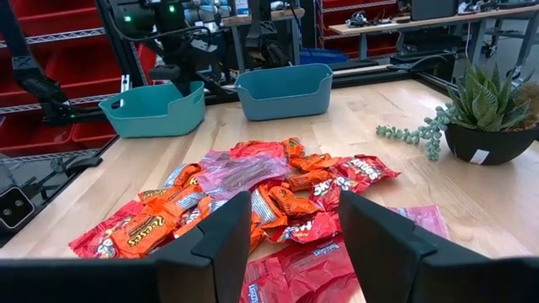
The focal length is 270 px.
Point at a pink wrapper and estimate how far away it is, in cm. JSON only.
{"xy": [232, 175], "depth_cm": 35.3}
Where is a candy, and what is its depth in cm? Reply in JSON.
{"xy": [93, 245], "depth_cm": 28.8}
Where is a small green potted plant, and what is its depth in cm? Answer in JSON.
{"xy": [487, 122], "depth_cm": 31.2}
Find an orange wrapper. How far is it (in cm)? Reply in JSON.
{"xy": [298, 206], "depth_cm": 29.0}
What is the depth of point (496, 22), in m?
3.541
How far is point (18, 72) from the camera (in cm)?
63.5
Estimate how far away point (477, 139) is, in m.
0.325
